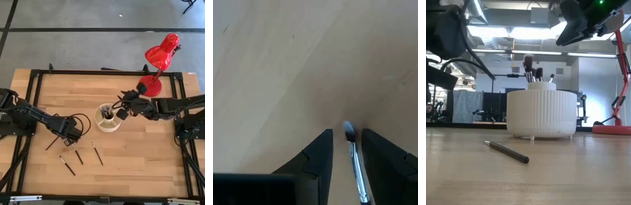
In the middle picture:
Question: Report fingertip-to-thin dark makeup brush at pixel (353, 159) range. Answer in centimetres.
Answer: 1.5 centimeters

